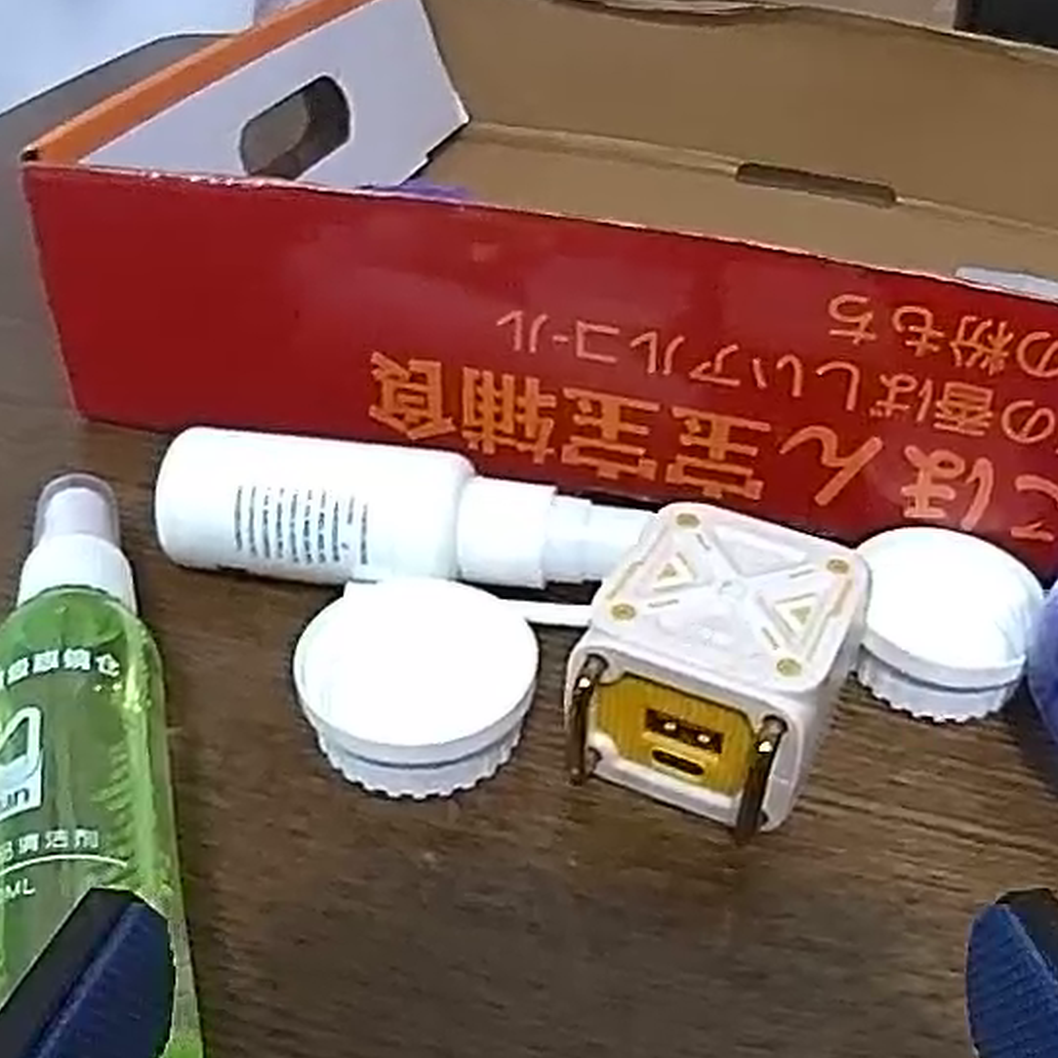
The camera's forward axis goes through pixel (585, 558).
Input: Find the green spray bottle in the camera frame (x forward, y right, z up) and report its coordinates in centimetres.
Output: 15.2, -6.8, -3.3
